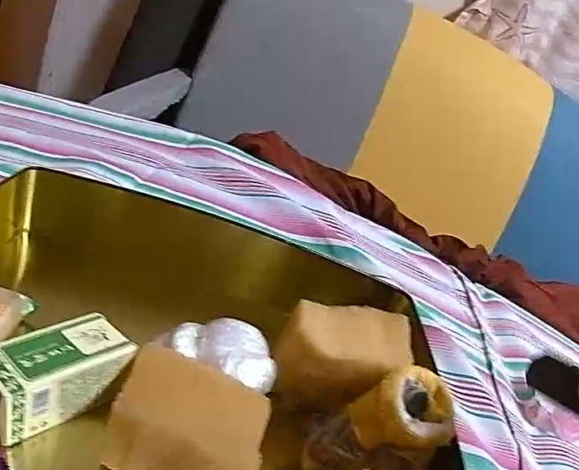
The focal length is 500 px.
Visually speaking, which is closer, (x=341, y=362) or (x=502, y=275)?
(x=341, y=362)

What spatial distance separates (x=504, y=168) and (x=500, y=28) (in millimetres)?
418

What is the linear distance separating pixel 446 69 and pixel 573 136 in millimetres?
351

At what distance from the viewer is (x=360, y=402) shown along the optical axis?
8.22 inches

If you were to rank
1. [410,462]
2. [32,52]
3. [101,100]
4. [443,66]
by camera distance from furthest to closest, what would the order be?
1. [32,52]
2. [443,66]
3. [101,100]
4. [410,462]

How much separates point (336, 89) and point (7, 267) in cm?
86.4

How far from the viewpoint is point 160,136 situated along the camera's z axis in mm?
551

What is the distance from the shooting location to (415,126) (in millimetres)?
1033

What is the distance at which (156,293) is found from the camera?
1.001ft

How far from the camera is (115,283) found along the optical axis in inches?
11.75

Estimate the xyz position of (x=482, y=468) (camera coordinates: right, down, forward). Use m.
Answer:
(0.128, 0.138, 0.276)

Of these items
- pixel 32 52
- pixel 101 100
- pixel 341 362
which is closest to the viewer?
pixel 341 362

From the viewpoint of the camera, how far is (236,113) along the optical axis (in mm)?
1037

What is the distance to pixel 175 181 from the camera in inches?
18.38

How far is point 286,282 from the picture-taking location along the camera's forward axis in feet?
1.086

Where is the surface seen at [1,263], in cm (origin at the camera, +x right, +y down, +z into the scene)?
(-17.6, 1.0, 27.2)

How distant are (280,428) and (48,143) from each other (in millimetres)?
370

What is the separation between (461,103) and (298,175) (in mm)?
593

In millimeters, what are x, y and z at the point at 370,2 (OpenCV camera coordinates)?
(190, -519, 1007)

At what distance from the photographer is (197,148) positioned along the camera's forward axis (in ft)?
1.775

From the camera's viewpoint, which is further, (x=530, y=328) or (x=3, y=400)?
(x=530, y=328)

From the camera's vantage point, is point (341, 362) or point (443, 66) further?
point (443, 66)

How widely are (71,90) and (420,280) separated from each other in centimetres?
122.2
